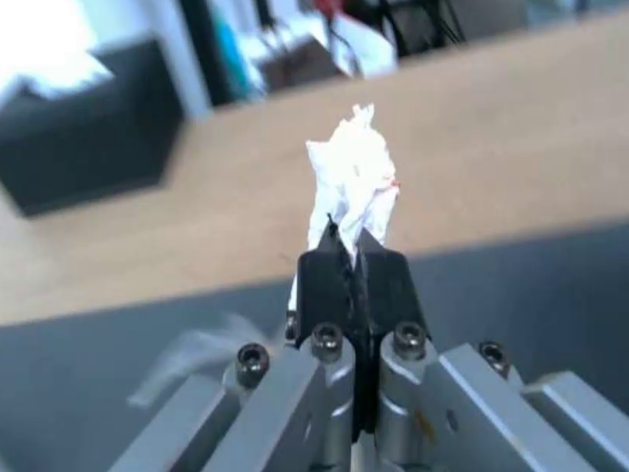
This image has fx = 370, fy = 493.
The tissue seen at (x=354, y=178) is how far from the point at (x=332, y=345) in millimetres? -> 64 mm
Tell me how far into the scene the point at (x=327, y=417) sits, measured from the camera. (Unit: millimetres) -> 90 mm
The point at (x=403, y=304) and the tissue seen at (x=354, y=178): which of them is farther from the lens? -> the tissue seen at (x=354, y=178)
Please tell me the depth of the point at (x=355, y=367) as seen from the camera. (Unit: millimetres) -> 101 mm
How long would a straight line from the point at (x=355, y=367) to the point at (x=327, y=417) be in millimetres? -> 15 mm
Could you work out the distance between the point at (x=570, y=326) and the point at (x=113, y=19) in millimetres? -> 602 mm
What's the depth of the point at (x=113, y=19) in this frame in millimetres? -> 530 mm
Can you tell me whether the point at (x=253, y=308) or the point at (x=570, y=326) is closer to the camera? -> the point at (x=570, y=326)
